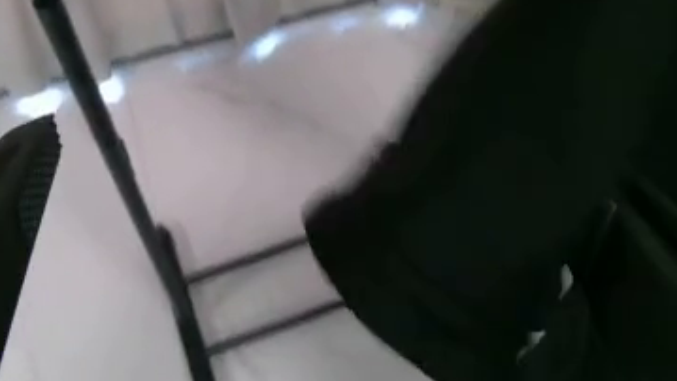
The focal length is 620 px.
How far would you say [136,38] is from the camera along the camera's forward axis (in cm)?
144.0

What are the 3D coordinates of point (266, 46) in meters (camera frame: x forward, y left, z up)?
(1.522, 0.180, 0.362)

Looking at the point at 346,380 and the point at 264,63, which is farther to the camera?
the point at 264,63

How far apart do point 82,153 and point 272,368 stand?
2.105 feet

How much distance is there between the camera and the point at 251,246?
4.032 feet

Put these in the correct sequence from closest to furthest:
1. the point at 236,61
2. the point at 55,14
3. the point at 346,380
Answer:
the point at 55,14 < the point at 346,380 < the point at 236,61

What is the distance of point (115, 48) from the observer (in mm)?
1441

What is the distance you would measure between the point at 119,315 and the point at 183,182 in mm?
317

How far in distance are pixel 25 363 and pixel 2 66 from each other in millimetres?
689

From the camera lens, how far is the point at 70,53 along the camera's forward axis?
21.11 inches

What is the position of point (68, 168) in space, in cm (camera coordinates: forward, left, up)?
(128.6, 59.2, 4.5)

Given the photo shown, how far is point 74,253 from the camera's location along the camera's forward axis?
118.7cm

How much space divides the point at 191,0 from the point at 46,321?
2.602 feet

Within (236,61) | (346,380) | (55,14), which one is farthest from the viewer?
(236,61)

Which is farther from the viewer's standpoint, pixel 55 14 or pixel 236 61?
pixel 236 61

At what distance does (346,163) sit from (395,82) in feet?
0.875

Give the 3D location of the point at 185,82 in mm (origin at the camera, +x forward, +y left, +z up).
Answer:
(1449, 370, 263)

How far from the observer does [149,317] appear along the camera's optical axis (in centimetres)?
113.1

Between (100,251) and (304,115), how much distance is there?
54.2 centimetres

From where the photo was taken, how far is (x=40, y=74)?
138.1cm

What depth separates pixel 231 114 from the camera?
1.404 m

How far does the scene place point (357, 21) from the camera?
5.187 ft
